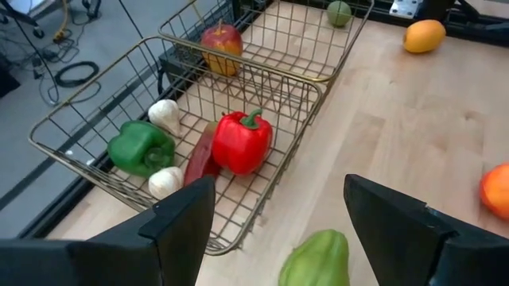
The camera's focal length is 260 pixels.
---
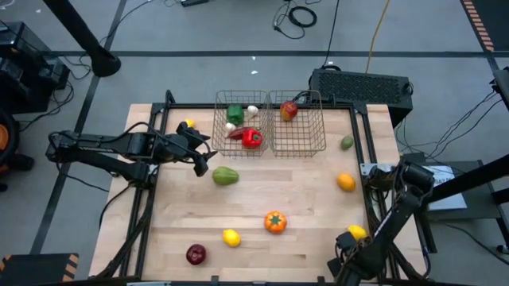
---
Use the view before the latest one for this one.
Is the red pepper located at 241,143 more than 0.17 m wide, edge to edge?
nope
